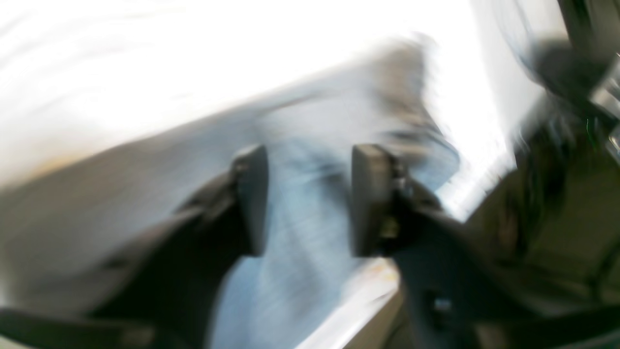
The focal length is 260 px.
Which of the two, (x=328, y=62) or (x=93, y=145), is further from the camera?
(x=328, y=62)

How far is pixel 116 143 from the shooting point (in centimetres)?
15.7

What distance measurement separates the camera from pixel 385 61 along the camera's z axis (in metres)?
0.271

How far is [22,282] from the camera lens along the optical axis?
12.4cm

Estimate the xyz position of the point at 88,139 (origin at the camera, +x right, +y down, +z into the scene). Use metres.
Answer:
(-0.130, -0.021, 0.150)

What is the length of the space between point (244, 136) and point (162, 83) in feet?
0.205

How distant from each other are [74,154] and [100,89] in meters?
0.041

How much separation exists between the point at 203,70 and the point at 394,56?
194 millimetres

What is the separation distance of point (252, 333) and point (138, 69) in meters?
0.201

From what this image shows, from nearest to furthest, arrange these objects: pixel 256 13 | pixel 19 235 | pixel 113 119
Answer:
pixel 19 235 < pixel 113 119 < pixel 256 13

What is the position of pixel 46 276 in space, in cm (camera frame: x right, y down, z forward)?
(-13.4, 4.9, 12.8)

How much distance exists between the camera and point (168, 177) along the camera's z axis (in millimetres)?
170

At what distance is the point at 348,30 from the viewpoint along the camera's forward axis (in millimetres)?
247

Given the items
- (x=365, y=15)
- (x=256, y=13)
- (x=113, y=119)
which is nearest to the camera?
(x=113, y=119)

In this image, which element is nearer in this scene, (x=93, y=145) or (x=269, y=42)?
(x=93, y=145)

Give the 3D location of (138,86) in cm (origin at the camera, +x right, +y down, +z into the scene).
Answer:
(-11.2, -5.8, 16.6)

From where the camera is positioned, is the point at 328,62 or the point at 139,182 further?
the point at 328,62

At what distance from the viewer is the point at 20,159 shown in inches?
5.24

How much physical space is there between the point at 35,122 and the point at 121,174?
0.047 meters

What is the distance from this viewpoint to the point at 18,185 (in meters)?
0.134

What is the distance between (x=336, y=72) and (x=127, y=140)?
0.171 m

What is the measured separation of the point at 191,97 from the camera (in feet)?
0.599

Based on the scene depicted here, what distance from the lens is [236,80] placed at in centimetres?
19.6
